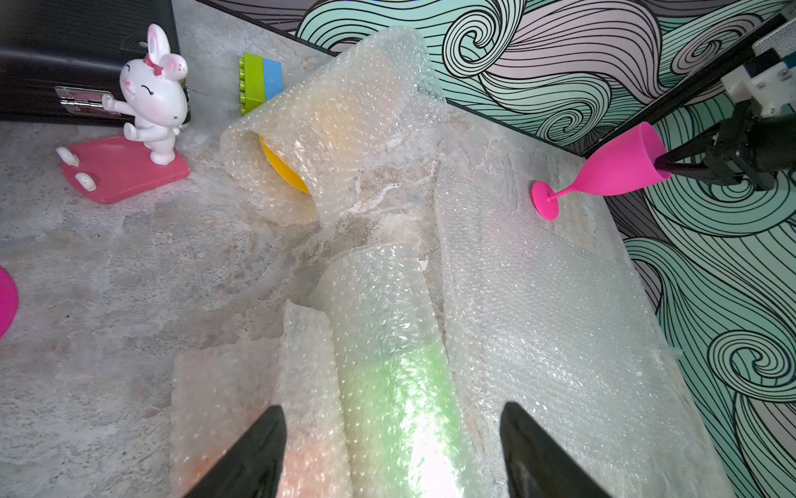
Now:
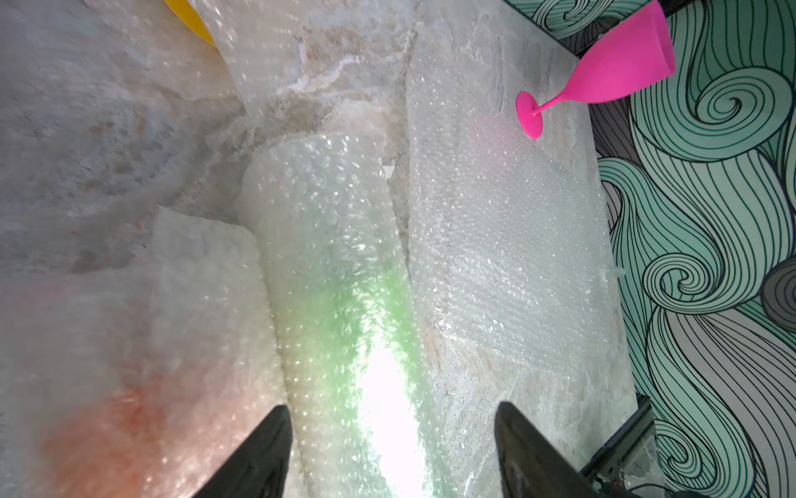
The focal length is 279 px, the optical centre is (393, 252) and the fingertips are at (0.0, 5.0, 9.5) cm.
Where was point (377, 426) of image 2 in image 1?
[425, 487]
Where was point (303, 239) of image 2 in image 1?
[364, 320]
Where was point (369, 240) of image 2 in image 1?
[412, 320]
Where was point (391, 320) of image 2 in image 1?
[433, 386]
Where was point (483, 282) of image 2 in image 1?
[519, 362]
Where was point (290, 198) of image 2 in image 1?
[355, 291]
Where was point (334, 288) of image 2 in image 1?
[387, 358]
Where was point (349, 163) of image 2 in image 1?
[396, 264]
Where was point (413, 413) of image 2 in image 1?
[456, 477]
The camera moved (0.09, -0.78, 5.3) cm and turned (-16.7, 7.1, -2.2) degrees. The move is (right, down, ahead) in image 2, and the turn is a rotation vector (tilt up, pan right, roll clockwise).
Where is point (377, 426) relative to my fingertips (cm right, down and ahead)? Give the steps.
In image 1: (425, 487)
Lens distortion: small
Without the rotation = (425, 487) rotated by (16.7, -7.1, 2.2) degrees = (382, 372)
Disparity in y = 372 - 426 = -54 px
Pixels from centre = 372 - 252 = 120 px
Depth = (focal length * move down - pixels from centre * move ahead) / disparity = (279 * (-0.78) - 120 * 5.3) / (-54) = (-217.62 - 636) / (-54) = -853.62 / (-54) = 15.8 cm
Right of the camera: about -0.9 cm
Down from the camera: about 9.2 cm
Offset = (right, down, depth) - fingertips = (-0.9, 9.2, 15.8) - (0.0, 5.0, 9.5) = (-0.9, 4.2, 6.3) cm
Would closing now pinch that exact spot? no
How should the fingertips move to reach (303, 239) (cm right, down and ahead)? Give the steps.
In image 1: (364, 320)
Lens distortion: small
Without the rotation = (364, 320) rotated by (16.7, -7.1, 2.2) degrees = (328, 236)
Disparity in x = 328 - 303 = 25 px
Pixels from centre = 328 - 393 = -65 px
Depth = (focal length * move right - pixels from centre * move ahead) / disparity = (279 * 0.09 - (-65) * 5.3) / 25 = (25.11 - (-344.5)) / 25 = 369.61 / 25 = 14.8 cm
Right of the camera = (x - centre x) * depth / focal length = (303 - 393) * 14.8 / 279 = -4.8 cm
Down from the camera = (y - centre y) * depth / focal length = (239 - 252) * 14.8 / 279 = -0.7 cm
Offset = (right, down, depth) - fingertips = (-4.8, -0.7, 14.8) - (0.0, 5.0, 9.5) = (-4.8, -5.7, 5.3) cm
Would closing now pinch that exact spot? no
